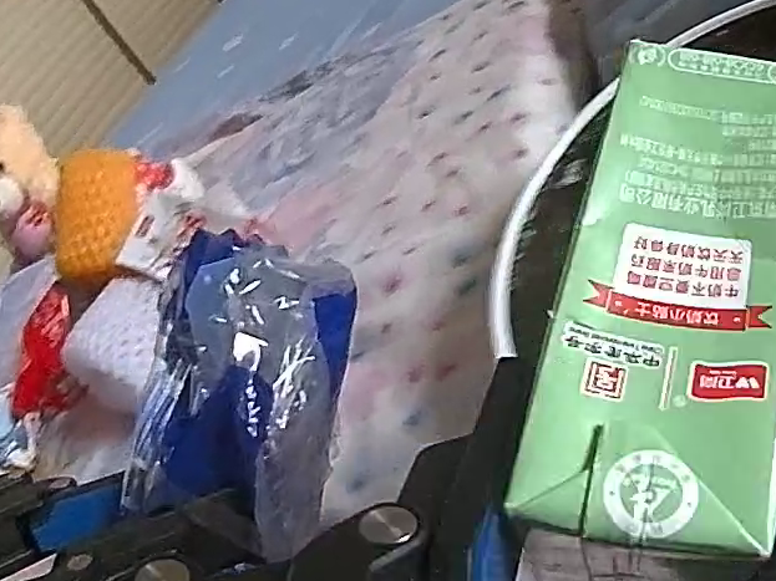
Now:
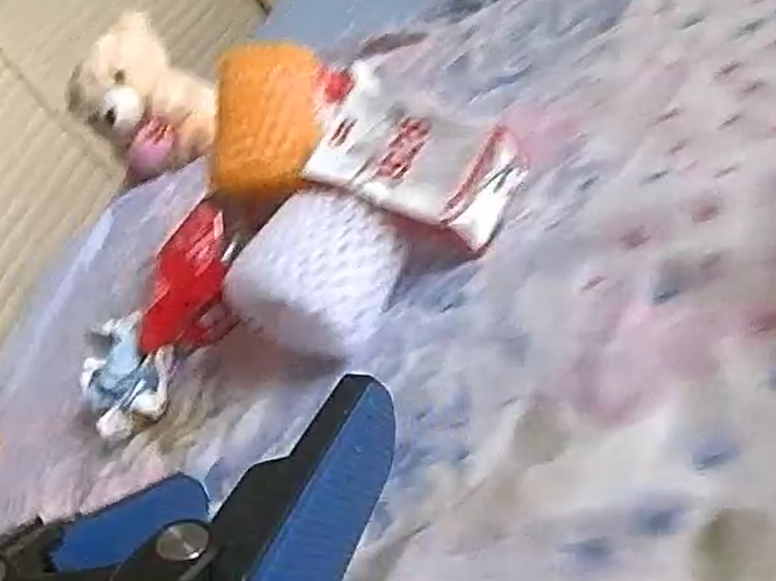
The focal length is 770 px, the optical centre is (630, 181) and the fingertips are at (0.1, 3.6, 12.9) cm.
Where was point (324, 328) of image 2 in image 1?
[128, 390]
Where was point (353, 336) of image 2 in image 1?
[148, 397]
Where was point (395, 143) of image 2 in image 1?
[181, 235]
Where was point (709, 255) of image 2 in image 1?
[387, 322]
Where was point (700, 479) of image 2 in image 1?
[349, 499]
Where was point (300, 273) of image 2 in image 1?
[108, 345]
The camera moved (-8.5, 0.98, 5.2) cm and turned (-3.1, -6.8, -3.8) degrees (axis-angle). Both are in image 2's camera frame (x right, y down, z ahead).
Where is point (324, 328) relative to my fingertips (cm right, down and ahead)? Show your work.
Match in image 1: (128, 390)
Lens distortion: too large to triangulate
Depth by eye ≈ 26.8 cm
Right of the camera ≈ -11.5 cm
Down from the camera ≈ 5.5 cm
Offset = (right, down, depth) - fingertips = (-11.5, 5.5, 26.8) - (0.1, 3.6, 12.9) = (-11.6, 1.9, 13.9) cm
If I closed now, would that point be between the fingertips? no
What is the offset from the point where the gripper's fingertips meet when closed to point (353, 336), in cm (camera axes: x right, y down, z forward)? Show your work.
Match in image 1: (148, 397)
Lens distortion: too large to triangulate
Depth by eye ≈ 27.3 cm
Right of the camera ≈ -10.5 cm
Down from the camera ≈ 5.9 cm
Offset = (right, down, depth) - fingertips = (-10.5, 5.9, 27.3) - (0.1, 3.6, 12.9) = (-10.6, 2.3, 14.4) cm
If I closed now, would that point be between the fingertips? no
